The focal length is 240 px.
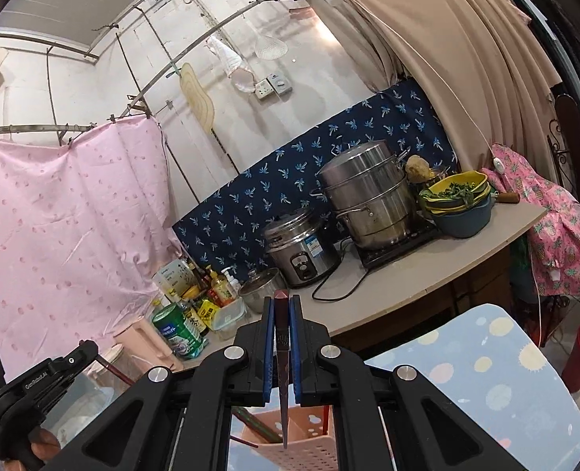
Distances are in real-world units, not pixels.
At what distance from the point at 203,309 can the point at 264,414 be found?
2.602 ft

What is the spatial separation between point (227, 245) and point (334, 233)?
55.4cm

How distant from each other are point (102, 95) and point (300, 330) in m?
1.984

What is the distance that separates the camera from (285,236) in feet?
2.928

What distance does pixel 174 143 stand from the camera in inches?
48.20

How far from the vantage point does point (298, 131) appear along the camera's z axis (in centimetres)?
114.3

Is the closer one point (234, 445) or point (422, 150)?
point (234, 445)

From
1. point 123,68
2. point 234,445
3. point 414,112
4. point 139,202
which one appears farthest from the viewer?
point 123,68

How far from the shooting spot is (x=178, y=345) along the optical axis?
78.5cm

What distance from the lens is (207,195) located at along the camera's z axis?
128.3 centimetres

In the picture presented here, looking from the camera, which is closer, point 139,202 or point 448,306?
point 448,306

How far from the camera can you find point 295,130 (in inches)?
45.01

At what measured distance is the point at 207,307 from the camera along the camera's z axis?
39.84 inches

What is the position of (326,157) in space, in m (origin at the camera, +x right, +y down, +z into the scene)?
(0.163, -0.345, 1.045)

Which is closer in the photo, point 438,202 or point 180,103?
point 438,202

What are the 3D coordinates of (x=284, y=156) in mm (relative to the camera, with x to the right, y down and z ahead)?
(-23, -357, 1066)

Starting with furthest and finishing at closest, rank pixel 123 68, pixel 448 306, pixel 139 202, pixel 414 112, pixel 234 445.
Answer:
pixel 123 68 → pixel 139 202 → pixel 414 112 → pixel 448 306 → pixel 234 445

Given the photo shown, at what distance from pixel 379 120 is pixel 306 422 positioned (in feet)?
3.663

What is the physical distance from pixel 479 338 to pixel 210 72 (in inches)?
61.20

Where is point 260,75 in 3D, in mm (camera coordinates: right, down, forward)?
(-147, -838, 1078)

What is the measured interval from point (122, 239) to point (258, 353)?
1.126m

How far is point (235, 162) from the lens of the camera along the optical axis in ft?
3.999

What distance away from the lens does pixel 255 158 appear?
1203 millimetres
